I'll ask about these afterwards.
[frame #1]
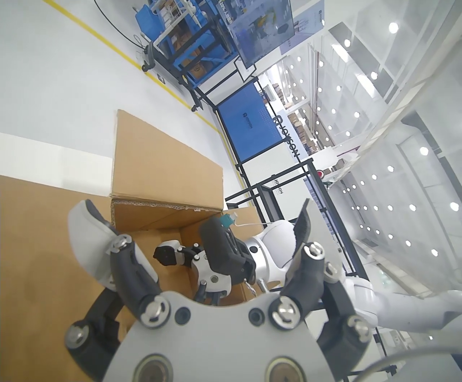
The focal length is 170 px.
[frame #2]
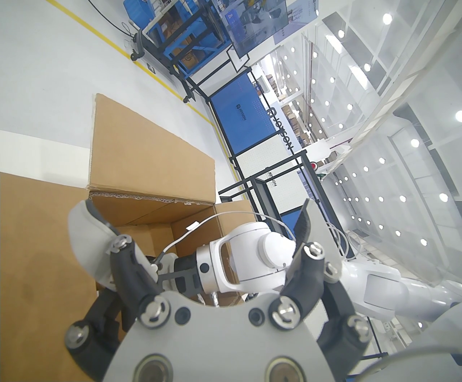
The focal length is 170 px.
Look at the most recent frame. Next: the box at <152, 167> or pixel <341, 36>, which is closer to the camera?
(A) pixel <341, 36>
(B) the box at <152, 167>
B
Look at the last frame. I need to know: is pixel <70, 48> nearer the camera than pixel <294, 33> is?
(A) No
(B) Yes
B
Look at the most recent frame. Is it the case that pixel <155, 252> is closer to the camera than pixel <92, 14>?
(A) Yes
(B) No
A
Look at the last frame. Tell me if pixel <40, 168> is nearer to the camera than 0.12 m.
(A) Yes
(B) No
B
